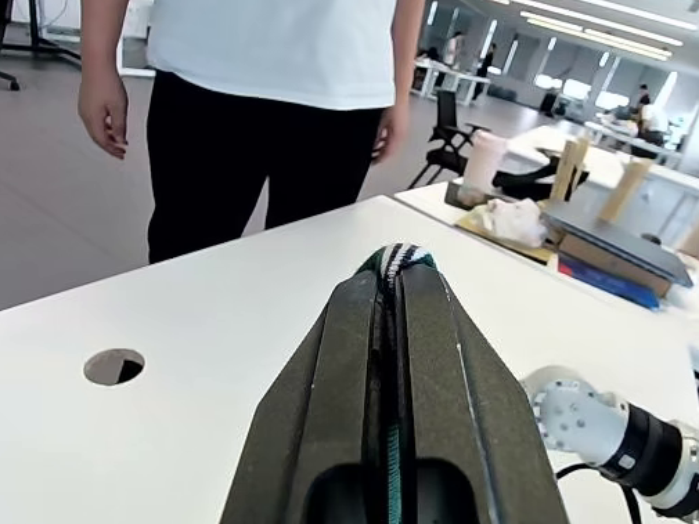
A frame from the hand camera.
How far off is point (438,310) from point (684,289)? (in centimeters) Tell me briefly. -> The estimated distance from point (438,310) to point (684,289) is 137.7 centimeters.
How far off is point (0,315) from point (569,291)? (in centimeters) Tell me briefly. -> The estimated distance from point (0,315) to point (569,291) is 92.3 centimeters.
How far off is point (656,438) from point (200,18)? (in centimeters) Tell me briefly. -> The estimated distance from point (656,438) to point (200,18) is 74.7 centimeters.
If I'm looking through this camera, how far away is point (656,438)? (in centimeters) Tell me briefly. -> From the lens, point (656,438) is about 31.2 centimeters away.
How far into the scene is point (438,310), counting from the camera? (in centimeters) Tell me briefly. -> Point (438,310) lies at roughly 7.3 centimeters from the camera.
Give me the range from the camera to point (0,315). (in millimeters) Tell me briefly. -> The estimated depth of point (0,315) from the camera is 437 millimeters.
